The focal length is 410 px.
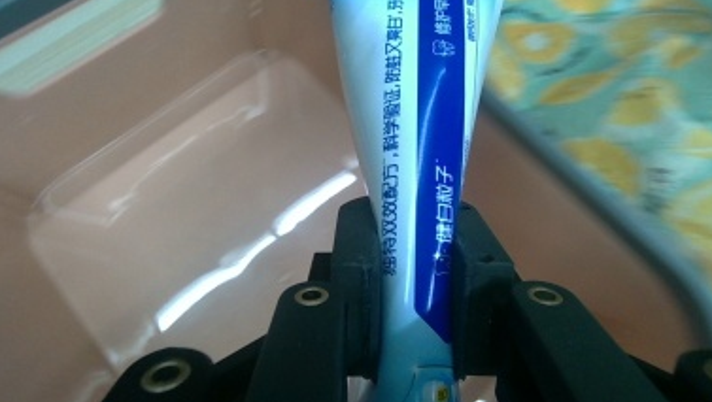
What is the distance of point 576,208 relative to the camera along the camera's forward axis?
14.4 cm

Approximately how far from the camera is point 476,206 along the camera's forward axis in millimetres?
197

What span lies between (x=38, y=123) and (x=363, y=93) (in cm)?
18.6

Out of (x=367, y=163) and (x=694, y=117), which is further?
(x=694, y=117)

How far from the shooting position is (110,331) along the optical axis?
0.665 ft

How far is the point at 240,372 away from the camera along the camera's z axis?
0.211ft

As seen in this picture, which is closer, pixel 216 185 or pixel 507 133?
pixel 507 133

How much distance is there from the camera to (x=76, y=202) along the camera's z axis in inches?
8.73

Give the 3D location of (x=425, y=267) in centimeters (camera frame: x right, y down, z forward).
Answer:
(1.4, 1.4, 8.4)

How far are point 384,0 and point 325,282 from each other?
0.060 m

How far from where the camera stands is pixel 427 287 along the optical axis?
0.083m

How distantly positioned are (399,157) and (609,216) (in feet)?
0.301

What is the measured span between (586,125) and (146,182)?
0.251 m

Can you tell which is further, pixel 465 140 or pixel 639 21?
pixel 639 21

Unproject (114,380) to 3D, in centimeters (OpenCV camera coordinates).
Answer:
(-11.5, 8.5, 19.6)

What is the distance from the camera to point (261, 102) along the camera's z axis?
0.243m

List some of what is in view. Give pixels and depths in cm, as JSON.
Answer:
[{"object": "pink bin", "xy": [155, 167], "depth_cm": 22.9}]

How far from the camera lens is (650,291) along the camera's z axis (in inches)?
5.44
